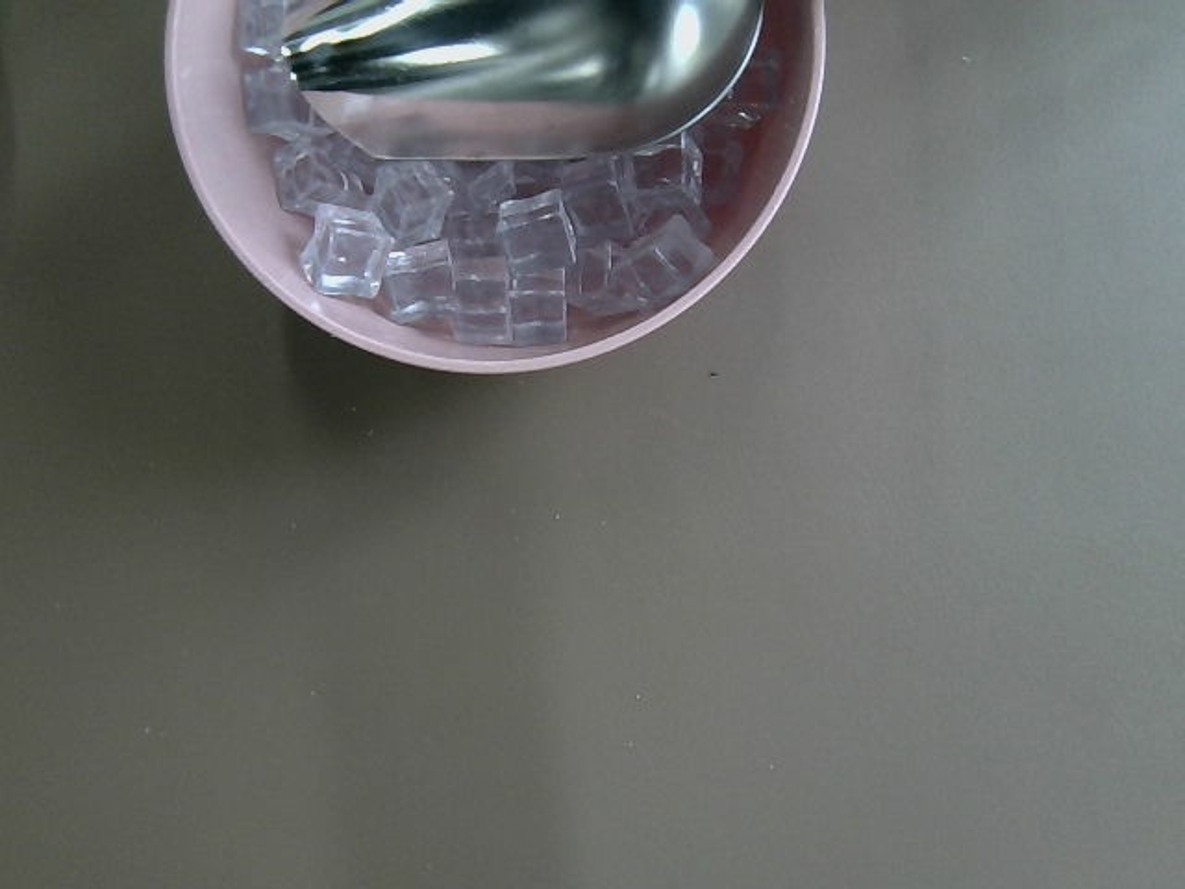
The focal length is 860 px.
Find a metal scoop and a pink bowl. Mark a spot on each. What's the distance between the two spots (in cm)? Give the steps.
Metal scoop: pixel (417, 78), depth ≈ 26.3 cm
Pink bowl: pixel (224, 158), depth ≈ 27.2 cm
Difference across the image ≈ 6.7 cm
Depth difference = 27.2 − 26.3 = 0.9 cm
Straight-line distance = √(difference across the image² + depth difference²) = √(6.7² + 0.9²) = 6.8 cm
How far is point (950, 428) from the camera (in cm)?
34.4
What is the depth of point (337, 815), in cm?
34.7
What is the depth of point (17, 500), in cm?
35.5
